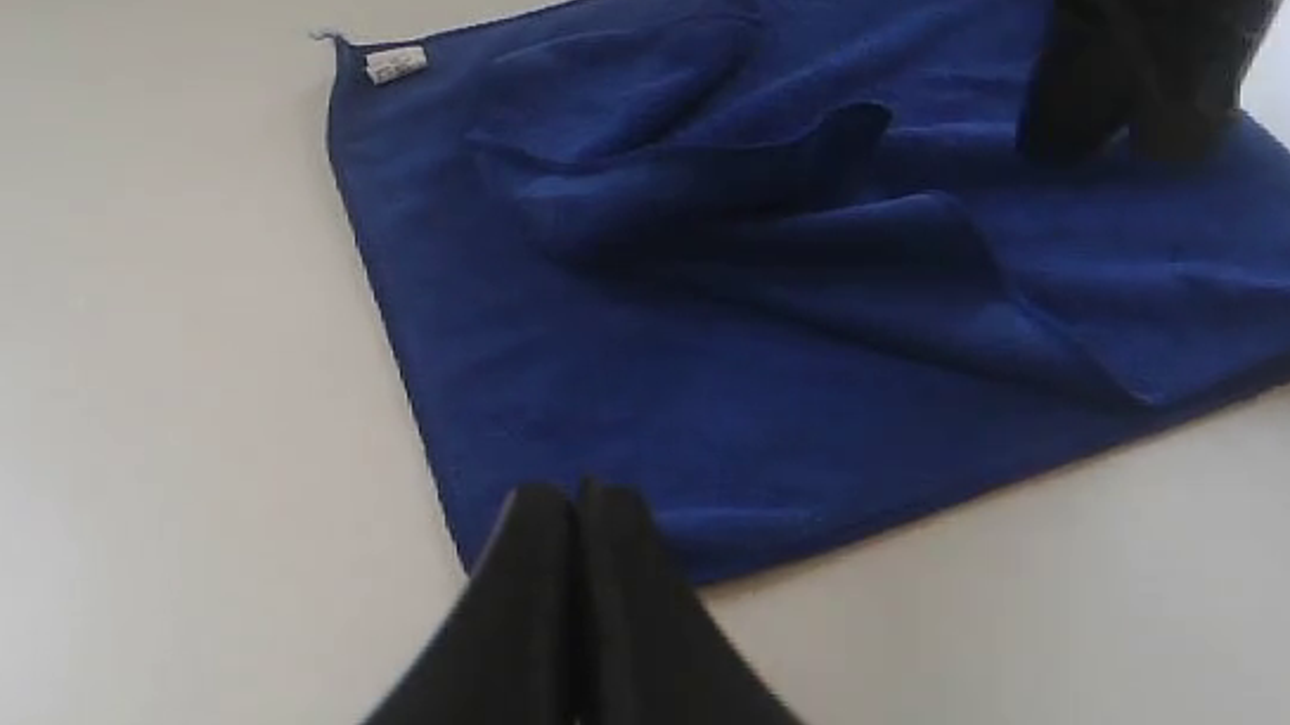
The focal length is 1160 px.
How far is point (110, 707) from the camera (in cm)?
33.3
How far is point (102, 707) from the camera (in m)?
0.333
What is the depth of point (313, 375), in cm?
41.1
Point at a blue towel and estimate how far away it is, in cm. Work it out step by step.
Position in the image: (711, 240)
Opposite edges: (392, 344), (1261, 129)
Span in pixels = √((1261 − 392)² + (344 − 129)²) = 895 px
Real span ≈ 33.3 cm
Depth = focal length × real span ÷ span in pixels = 1160 × 33.3 ÷ 895 = 43.2 cm
